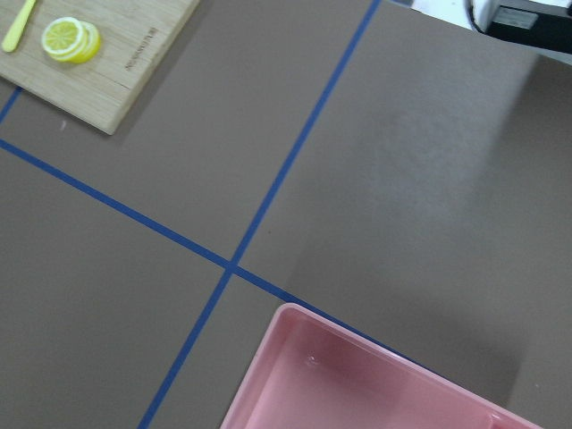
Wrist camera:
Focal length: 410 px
extra depth of the spot at pixel (435,369) over the spot at pixel (269,331) (m):
0.07
the spot at pixel (312,71) distance from lens (m):
0.54
range to the spot at pixel (276,62) (m):
0.54
